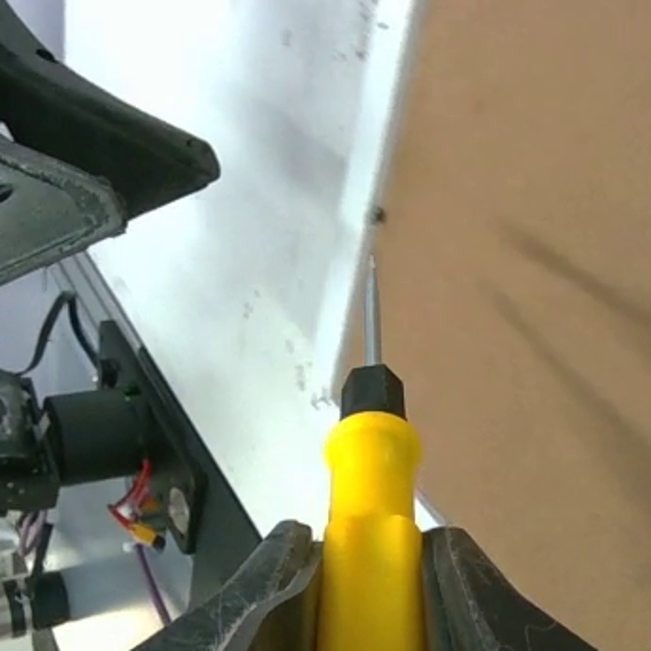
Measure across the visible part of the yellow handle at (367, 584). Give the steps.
Physical size ≈ 1.5 cm
Opposite edges: (321, 584), (421, 584)
Apparent size = 421 - 321 = 100 px
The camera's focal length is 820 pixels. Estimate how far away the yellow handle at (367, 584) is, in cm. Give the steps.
Depth = focal length × physical size / apparent size = 820 × 1.5 / 100 = 12.3 cm
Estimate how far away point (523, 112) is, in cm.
20.9
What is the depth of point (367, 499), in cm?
13.9
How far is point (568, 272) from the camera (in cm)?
20.5
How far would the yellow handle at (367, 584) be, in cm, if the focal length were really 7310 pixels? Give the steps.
Depth = focal length × physical size / apparent size = 7310 × 1.5 / 100 = 109.7 cm
